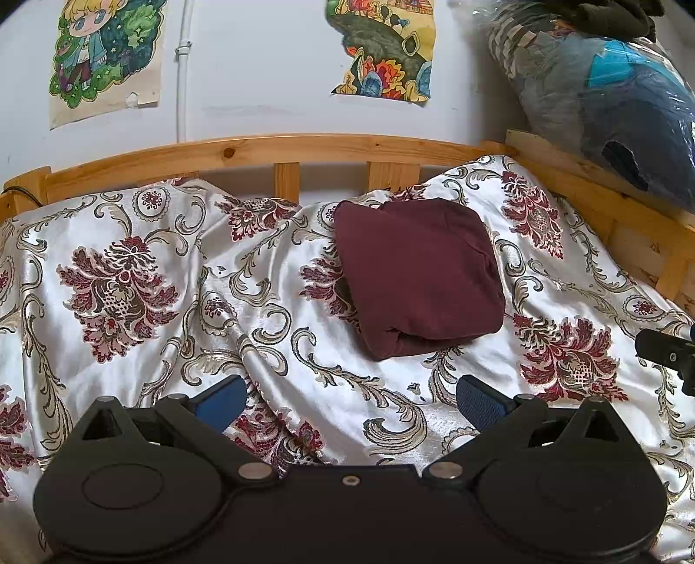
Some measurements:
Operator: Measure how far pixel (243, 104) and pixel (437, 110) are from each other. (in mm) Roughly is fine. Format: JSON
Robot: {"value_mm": 444}
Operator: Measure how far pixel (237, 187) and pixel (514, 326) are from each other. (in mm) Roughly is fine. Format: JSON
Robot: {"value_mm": 518}
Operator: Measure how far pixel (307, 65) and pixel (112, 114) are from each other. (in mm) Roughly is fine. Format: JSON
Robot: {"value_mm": 402}
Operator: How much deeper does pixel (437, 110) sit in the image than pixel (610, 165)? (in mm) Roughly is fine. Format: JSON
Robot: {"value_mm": 257}
